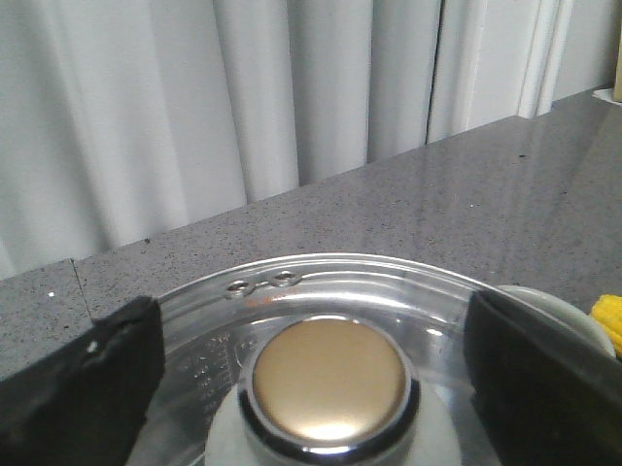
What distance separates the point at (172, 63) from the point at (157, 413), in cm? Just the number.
32.8
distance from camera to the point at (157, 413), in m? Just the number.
0.205
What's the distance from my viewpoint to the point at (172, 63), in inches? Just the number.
17.3
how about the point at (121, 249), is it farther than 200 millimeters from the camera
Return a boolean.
true
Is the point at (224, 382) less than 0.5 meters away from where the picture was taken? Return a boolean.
true
